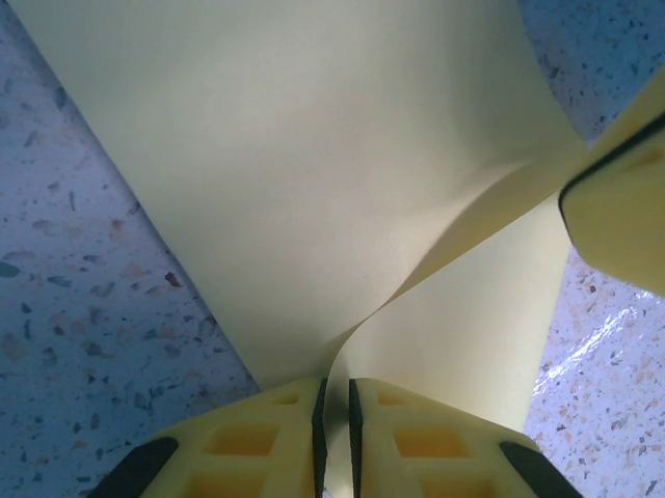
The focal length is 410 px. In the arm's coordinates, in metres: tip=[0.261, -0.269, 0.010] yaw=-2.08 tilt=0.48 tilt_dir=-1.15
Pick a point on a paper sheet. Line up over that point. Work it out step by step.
Paper sheet: at (317, 153)
Spot straight below the gripper: (337, 396)
Offset right in the image ≈ -0.004 m
Offset up in the image ≈ 0.055 m
Image right, in the arm's axes = (cos(yaw), sin(yaw)) = (cos(-2.08), sin(-2.08)) = (-0.487, -0.873)
Image up, in the arm's axes = (-sin(yaw), cos(yaw)) = (0.873, -0.487)
Move = offset right * image right + offset up * image up = -0.004 * (-0.487, -0.873) + 0.055 * (0.873, -0.487) = (0.050, -0.023) m
New position = tip + move = (0.261, -0.269) + (0.050, -0.023) = (0.311, -0.292) m
Distance to move = sqrt(0.050^2 + (-0.023)^2) = 0.055 m
Lined up to begin with (within 0.02 m)? 0.055 >= 0.02, so no
